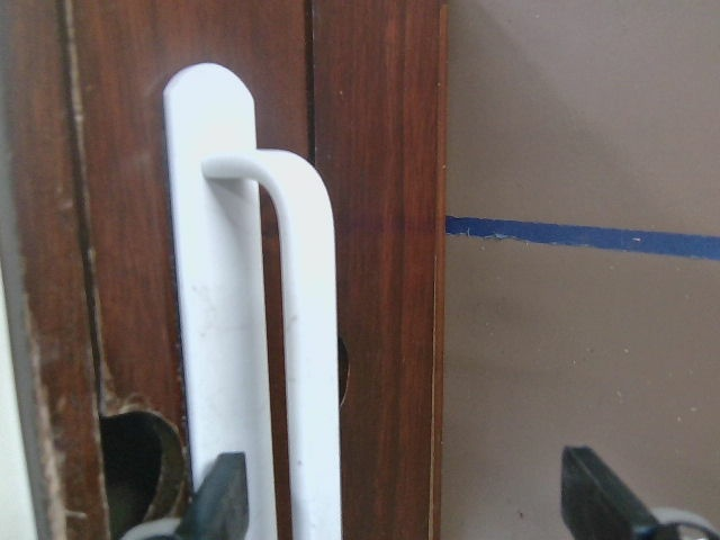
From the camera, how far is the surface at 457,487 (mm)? About 297 mm from the camera.
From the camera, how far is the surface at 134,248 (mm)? About 121 mm from the camera.
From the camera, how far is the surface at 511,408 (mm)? About 273 mm from the camera.
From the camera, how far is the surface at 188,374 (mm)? About 135 mm from the camera.
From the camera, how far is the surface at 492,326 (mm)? About 272 mm from the camera.
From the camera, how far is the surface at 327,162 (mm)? About 182 mm from the camera.
